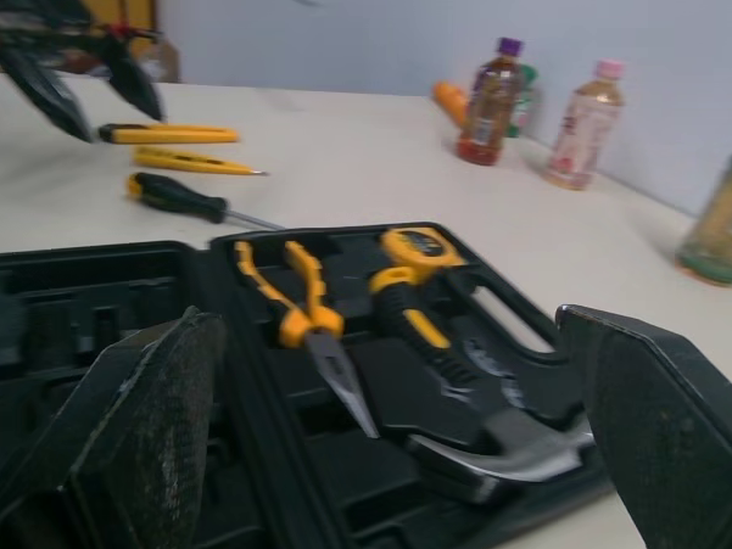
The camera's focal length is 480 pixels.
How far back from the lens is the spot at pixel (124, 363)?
6.8 cm.

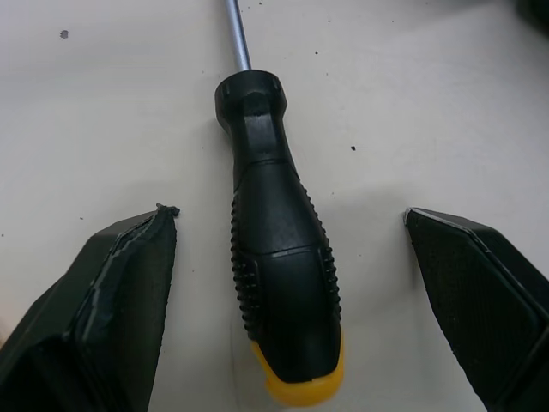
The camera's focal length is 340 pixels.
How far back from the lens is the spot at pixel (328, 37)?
12.1 cm.

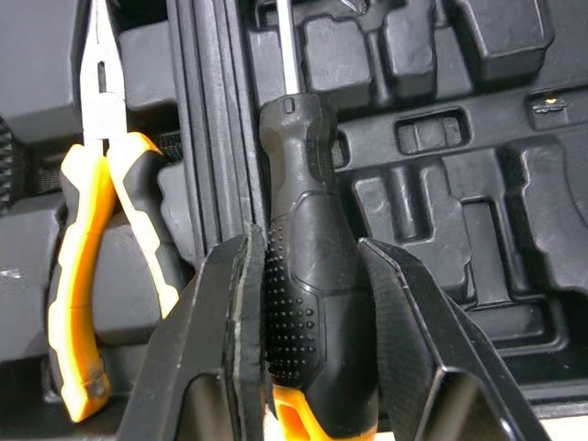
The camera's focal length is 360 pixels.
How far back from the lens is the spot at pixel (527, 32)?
11.0 cm.

